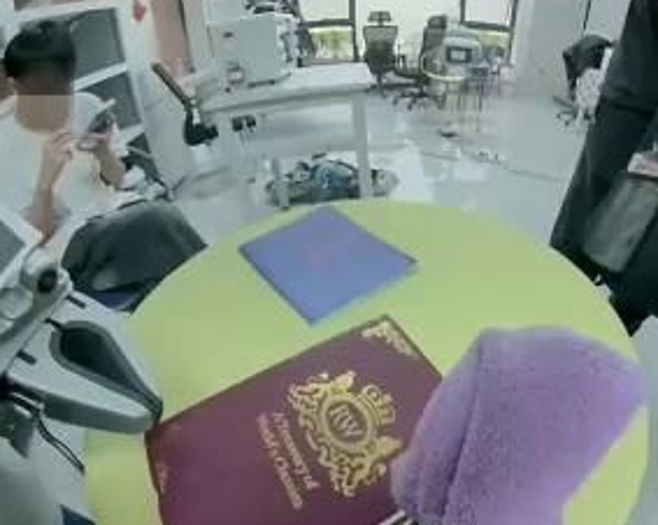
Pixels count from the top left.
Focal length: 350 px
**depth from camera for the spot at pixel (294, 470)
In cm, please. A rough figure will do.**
Approx. 22 cm

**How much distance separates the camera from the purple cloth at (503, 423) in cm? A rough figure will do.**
Approx. 8 cm

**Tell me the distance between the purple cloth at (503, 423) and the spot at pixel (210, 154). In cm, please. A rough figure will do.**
Approx. 389 cm

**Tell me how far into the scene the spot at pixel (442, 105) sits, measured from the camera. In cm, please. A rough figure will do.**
Approx. 437 cm

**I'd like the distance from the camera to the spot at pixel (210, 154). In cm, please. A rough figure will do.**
Approx. 361 cm

